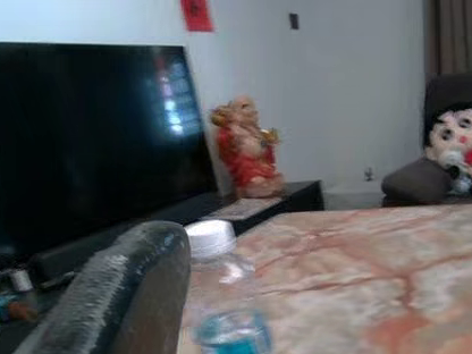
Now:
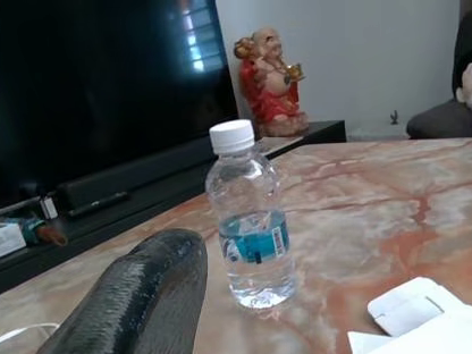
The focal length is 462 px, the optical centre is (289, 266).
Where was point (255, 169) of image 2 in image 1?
[233, 272]
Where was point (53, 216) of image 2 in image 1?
[26, 289]
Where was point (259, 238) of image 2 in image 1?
[239, 346]
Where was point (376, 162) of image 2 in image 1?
[355, 234]
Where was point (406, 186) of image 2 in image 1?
[388, 262]
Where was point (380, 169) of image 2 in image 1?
[361, 242]
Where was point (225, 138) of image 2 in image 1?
[201, 243]
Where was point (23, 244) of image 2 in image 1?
out of view
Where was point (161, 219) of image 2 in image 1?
hidden
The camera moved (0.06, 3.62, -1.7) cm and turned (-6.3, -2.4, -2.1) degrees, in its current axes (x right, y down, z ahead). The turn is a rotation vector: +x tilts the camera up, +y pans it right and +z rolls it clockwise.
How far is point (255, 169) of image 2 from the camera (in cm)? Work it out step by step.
Match in image 1: (233, 272)
Lens distortion: small
With the camera's turn undone = (233, 272) rotated by (6.3, 2.4, 2.1) degrees = (253, 219)
Disparity in y = 219 − 169 = 50 px
Pixels from centre = 219 − 266 = -47 px
Depth = (focal length × move down − pixels from centre × move ahead) / disparity = (462 × 3.62 − (-47) × (-1.7)) / 50 = (1672.44 − 79.9) / 50 = 1592.54 / 50 = 31.9 cm
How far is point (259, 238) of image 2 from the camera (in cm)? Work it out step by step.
Match in image 1: (239, 346)
Lens distortion: small
With the camera's turn undone = (239, 346) rotated by (6.3, 2.4, 2.1) degrees = (257, 293)
Disparity in y = 293 − 238 = 55 px
Pixels from centre = 293 − 266 = 27 px
Depth = (focal length × move down − pixels from centre × move ahead) / disparity = (462 × 3.62 − 27 × (-1.7)) / 55 = (1672.44 − (-45.9)) / 55 = 1718.34 / 55 = 31.2 cm
